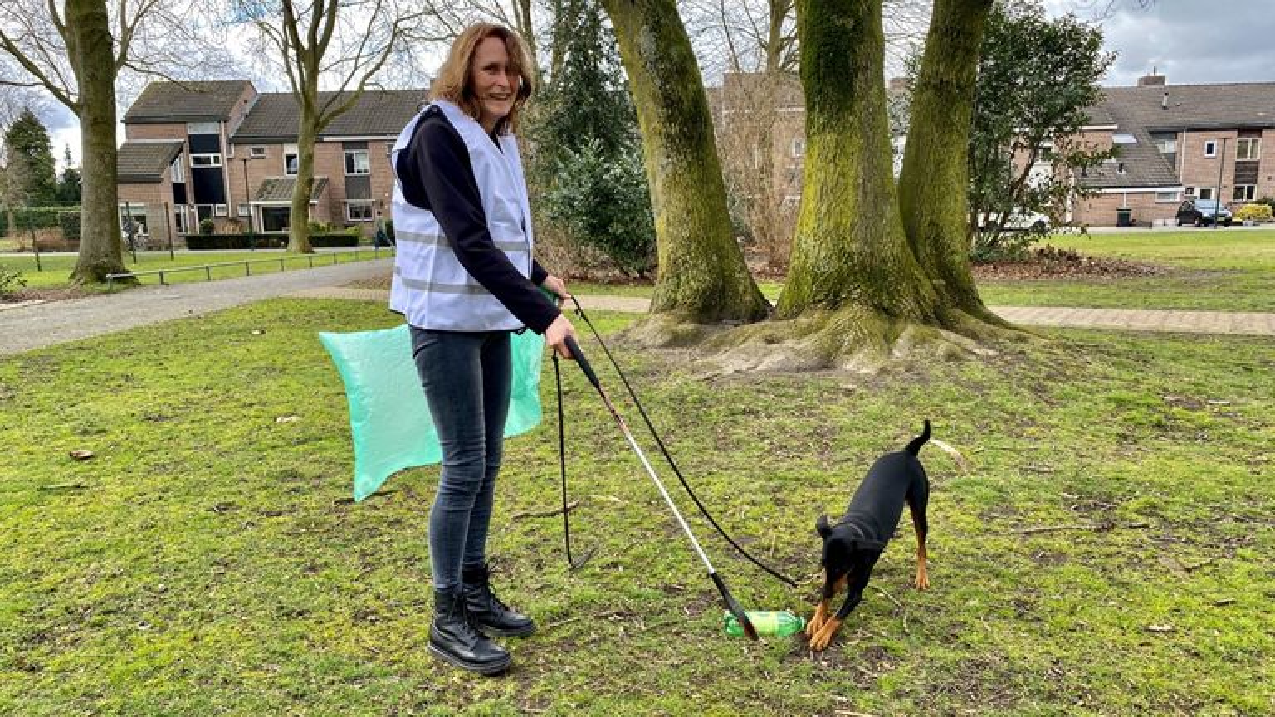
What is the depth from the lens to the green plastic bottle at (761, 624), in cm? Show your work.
Opposite edges: (723, 623), (805, 624)
Physical size across the view ~ 27.6 cm
Size in pixels = sqrt((805 - 723)**2 + (624 - 623)**2) = 82 px
Focal length ~ 860 px
Distance = focal length * physical size / size in pixels = 860 * 27.6 / 82 = 289.5 cm
